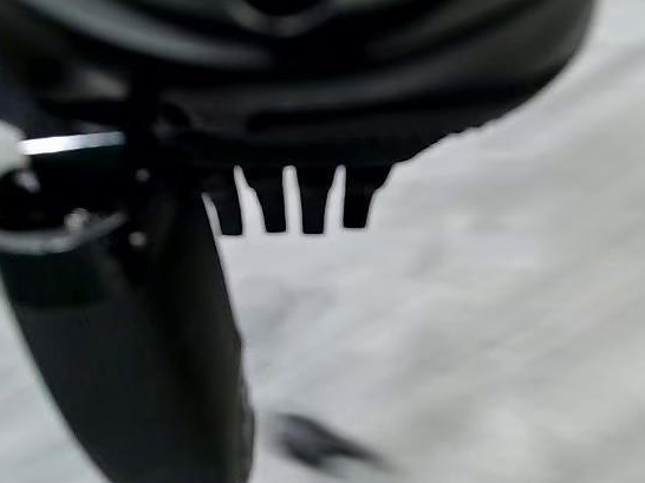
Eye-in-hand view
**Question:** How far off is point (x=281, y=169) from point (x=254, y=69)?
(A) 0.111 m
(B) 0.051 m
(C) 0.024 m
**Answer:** B

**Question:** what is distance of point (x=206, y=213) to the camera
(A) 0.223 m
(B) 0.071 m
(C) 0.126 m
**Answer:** B

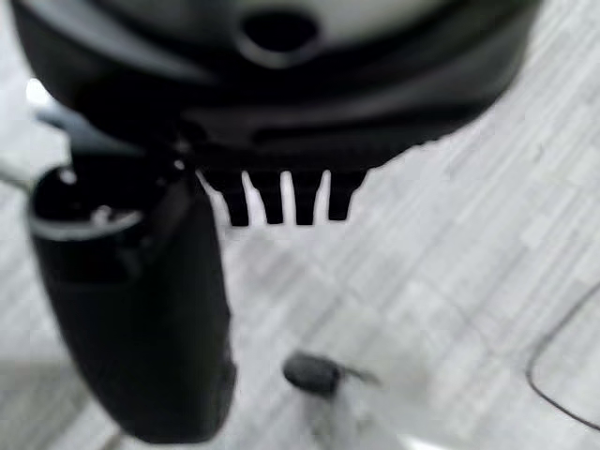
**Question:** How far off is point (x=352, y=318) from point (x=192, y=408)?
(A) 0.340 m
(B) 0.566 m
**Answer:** B

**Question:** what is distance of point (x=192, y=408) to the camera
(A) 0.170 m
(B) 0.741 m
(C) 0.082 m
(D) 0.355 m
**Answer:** C

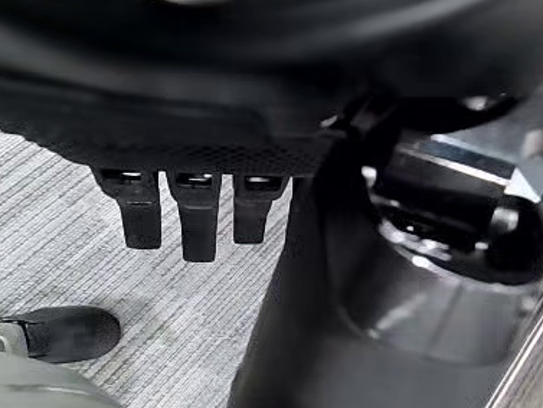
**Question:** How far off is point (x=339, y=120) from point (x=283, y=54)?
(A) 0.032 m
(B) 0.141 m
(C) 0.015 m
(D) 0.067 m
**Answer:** C

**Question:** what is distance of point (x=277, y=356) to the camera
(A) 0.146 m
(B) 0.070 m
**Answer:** B

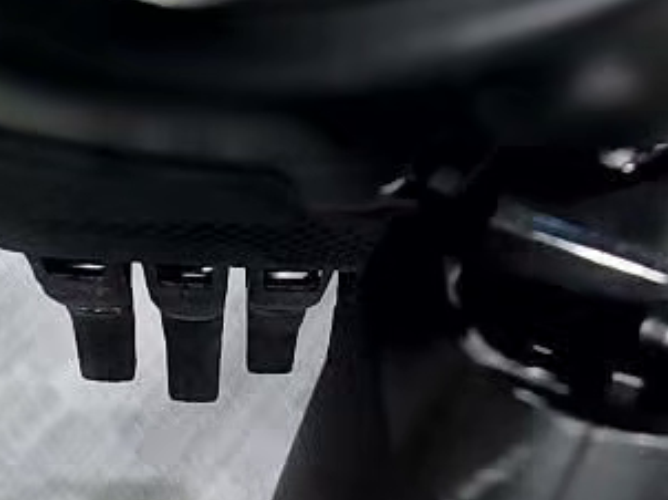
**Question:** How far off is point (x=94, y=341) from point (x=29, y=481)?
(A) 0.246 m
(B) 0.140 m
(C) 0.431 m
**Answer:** C

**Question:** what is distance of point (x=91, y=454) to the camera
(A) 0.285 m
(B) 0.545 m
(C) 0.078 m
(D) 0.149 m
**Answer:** B

